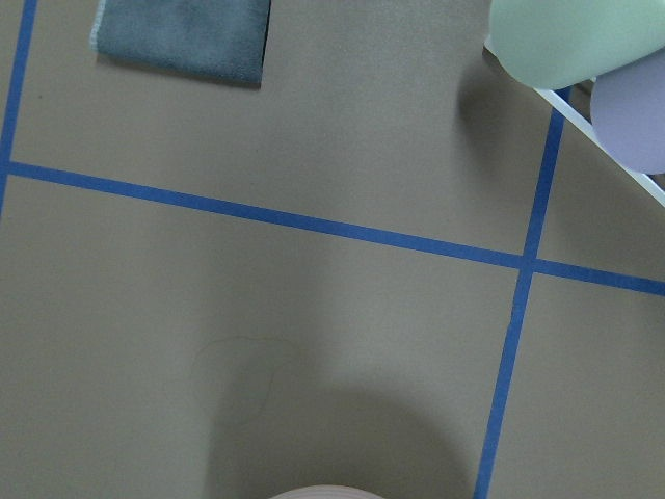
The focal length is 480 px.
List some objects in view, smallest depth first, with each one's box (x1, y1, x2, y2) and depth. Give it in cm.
1. light green cup: [489, 0, 665, 89], 24.7 cm
2. white rack: [485, 37, 665, 207], 33.1 cm
3. dark grey cloth: [90, 0, 270, 83], 34.1 cm

